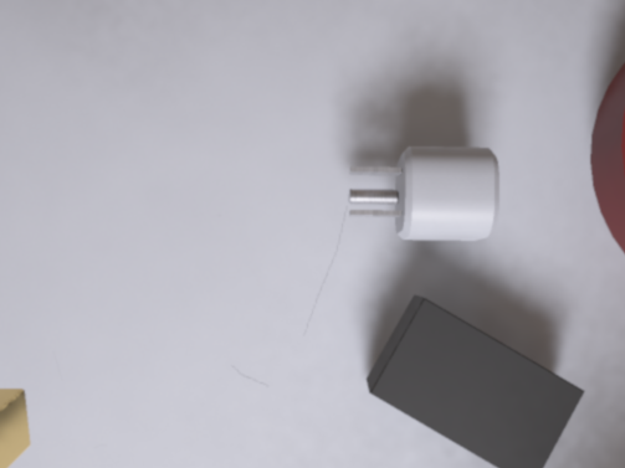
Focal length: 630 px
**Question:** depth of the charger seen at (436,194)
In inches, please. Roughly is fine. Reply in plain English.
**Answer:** About 7 inches from the camera.

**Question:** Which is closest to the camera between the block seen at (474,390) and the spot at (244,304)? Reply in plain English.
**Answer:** The nearer one is the block seen at (474,390).

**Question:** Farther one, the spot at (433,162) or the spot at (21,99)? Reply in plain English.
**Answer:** I'd go with the spot at (21,99).

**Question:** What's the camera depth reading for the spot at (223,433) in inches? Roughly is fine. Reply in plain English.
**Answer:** 8 inches or so.

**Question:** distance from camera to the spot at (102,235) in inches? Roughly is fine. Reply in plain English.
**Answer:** I'd estimate 8 inches.

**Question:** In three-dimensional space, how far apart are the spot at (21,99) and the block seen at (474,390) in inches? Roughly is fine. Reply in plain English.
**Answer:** About 7 inches apart.

